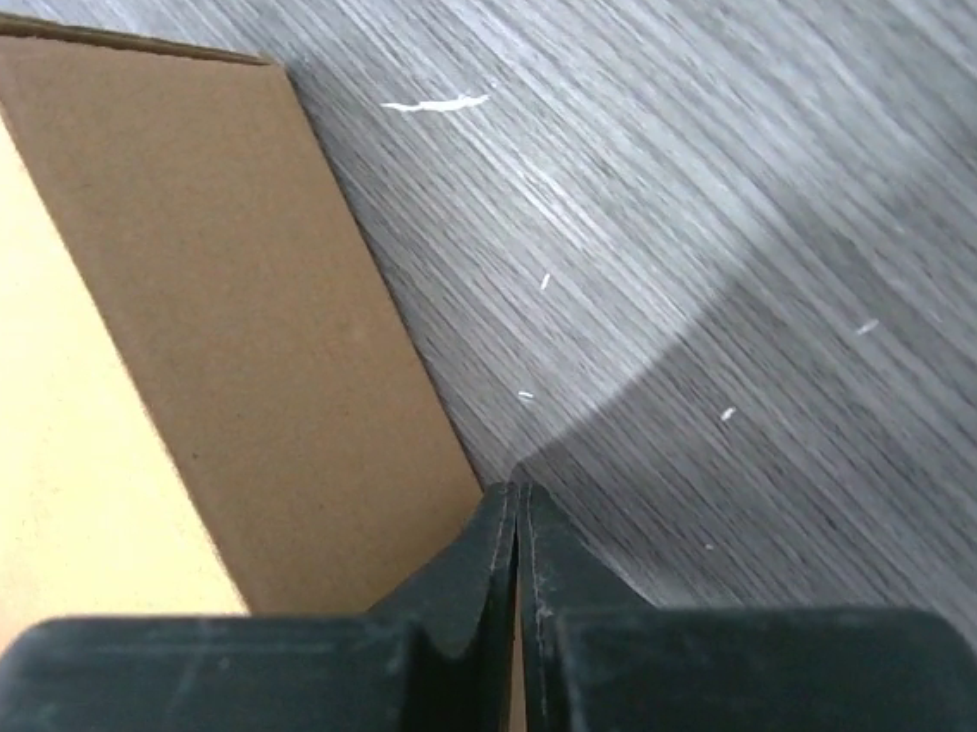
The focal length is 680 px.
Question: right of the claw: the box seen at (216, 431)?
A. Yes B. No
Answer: B

